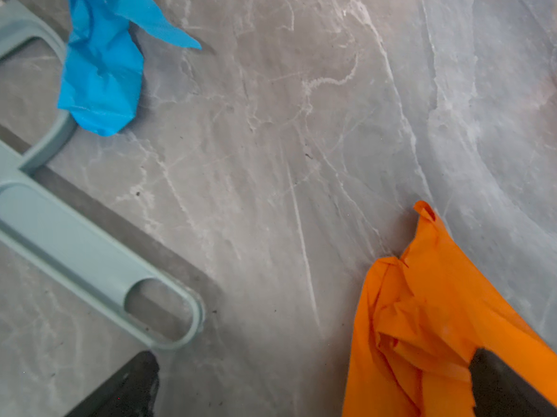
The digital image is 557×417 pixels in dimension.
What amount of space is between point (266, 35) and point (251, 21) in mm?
10

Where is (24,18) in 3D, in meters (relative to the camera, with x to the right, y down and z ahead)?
(-0.098, -0.070, 0.132)

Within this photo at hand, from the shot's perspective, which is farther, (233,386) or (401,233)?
(401,233)

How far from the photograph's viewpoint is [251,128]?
0.472ft

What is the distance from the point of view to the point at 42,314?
0.11 meters

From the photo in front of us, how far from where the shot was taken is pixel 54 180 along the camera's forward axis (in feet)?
0.41

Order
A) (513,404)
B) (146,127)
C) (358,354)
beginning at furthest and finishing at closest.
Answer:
1. (146,127)
2. (358,354)
3. (513,404)

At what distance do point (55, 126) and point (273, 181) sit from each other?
0.08 meters

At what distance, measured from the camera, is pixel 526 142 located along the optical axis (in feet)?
0.59

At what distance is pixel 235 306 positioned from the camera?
124 millimetres

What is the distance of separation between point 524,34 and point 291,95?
0.20 m

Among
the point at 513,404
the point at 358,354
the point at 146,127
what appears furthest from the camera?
the point at 146,127

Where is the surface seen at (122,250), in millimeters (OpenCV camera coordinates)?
(-52, 13, 116)

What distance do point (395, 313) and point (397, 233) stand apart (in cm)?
4.4

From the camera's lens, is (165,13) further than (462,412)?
Yes

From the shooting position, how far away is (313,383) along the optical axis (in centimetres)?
12.2

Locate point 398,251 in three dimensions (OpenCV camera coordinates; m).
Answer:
(0.055, 0.018, 0.143)

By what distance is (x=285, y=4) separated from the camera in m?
0.17

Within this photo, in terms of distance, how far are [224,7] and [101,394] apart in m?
0.16

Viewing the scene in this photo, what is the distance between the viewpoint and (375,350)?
0.384ft

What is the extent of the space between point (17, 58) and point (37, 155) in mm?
42

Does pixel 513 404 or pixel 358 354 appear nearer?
pixel 513 404

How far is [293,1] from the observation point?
0.17 m
